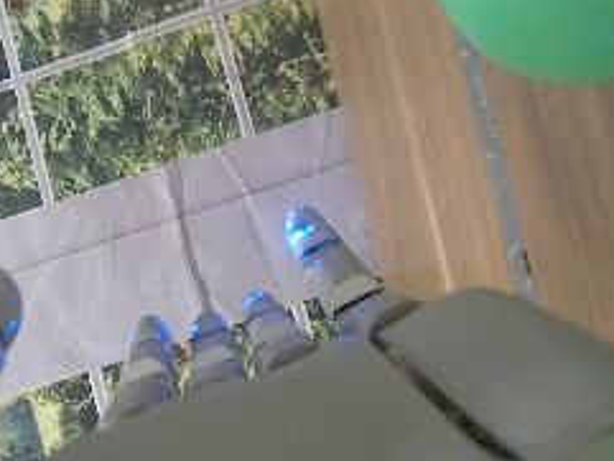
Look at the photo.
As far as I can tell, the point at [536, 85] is nine inches from the camera.
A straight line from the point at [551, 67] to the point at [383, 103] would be twelve inches long.
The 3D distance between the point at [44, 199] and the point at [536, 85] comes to sixteen inches.
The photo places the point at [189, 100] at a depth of twenty inches.
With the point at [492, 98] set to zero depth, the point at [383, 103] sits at six inches.
